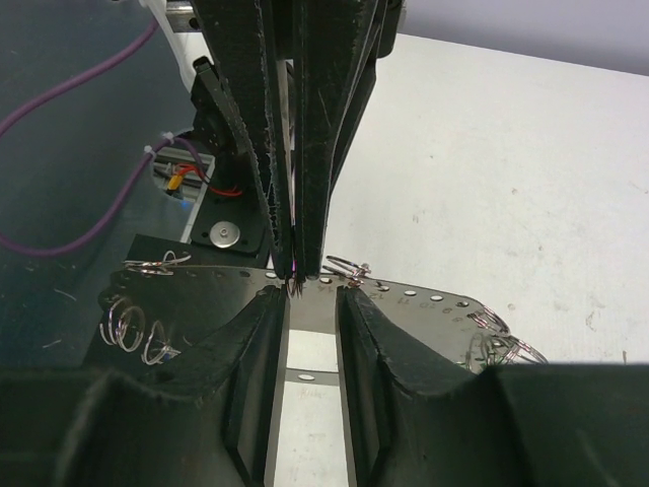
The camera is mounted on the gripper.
Q1. Which is the far one, the spot at pixel (382,401) or the spot at pixel (276,177)?
[a] the spot at pixel (382,401) [b] the spot at pixel (276,177)
A1. [b] the spot at pixel (276,177)

Q2. distance from camera to the spot at pixel (633,341)?
[a] 16 inches [b] 25 inches [c] 11 inches
A2. [a] 16 inches

Q3. Looking at this photo, what's the depth of the spot at pixel (274,219)?
[a] 8 inches [b] 5 inches
A3. [b] 5 inches

Q4. Which is nearer to the camera, would you say: the spot at pixel (398,246) or the spot at pixel (646,83)?
[a] the spot at pixel (646,83) [b] the spot at pixel (398,246)
A4. [b] the spot at pixel (398,246)

Q5. i need the depth for the spot at pixel (427,368)
[a] 3 inches [b] 6 inches [c] 2 inches
A5. [a] 3 inches

Q6. How far does the spot at pixel (646,83) sit from the spot at pixel (398,246)?
[a] 8 inches [b] 17 inches
A6. [b] 17 inches

